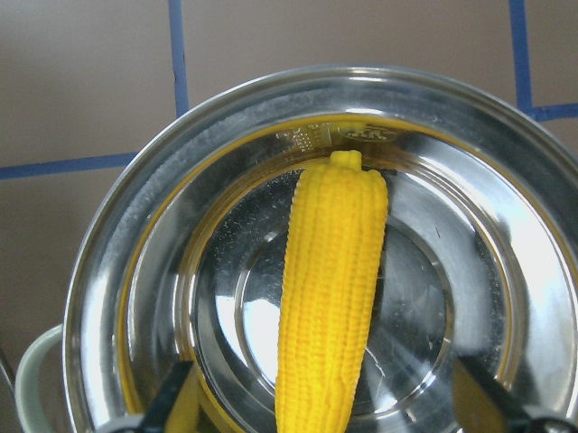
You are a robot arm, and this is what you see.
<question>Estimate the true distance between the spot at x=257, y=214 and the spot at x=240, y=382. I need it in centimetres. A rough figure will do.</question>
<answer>11 cm</answer>
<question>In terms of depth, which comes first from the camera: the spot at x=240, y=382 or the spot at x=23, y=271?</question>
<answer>the spot at x=240, y=382</answer>
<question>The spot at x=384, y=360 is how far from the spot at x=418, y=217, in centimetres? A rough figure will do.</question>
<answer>9 cm</answer>
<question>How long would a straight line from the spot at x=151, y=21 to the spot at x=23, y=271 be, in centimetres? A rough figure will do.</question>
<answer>23 cm</answer>
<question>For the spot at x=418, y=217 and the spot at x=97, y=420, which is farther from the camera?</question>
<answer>the spot at x=418, y=217</answer>
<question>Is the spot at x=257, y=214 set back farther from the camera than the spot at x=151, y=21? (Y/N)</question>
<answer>N</answer>
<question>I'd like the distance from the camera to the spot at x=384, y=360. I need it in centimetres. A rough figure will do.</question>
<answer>27 cm</answer>
